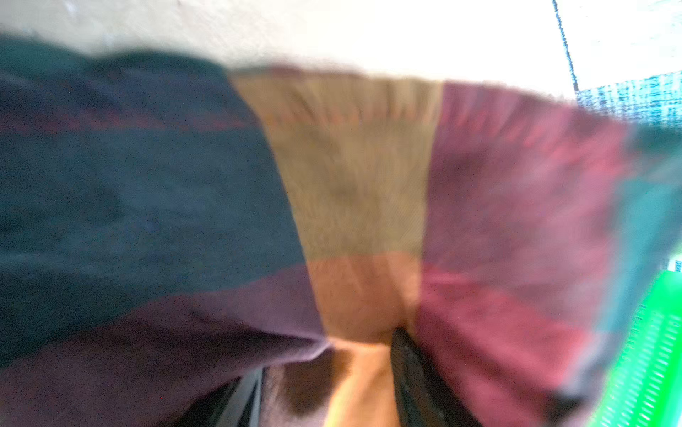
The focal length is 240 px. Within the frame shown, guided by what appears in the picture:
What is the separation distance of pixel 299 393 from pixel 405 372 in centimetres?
3.9

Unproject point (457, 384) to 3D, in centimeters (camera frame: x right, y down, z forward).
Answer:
(5.0, 6.3, 9.1)

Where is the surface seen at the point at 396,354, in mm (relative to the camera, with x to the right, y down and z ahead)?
(27, 54, 93)

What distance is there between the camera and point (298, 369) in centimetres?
8.8

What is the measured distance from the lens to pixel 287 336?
0.085m

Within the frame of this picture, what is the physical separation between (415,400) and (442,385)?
0.016 m

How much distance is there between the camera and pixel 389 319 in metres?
0.096

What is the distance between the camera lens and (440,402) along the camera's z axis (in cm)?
6.4

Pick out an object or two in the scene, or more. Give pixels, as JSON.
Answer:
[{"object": "plaid shirt", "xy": [332, 185]}]

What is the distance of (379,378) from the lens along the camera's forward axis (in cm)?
9.5

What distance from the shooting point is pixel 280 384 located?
0.085 m

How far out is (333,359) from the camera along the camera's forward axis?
0.092 m

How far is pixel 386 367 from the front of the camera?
0.095 metres
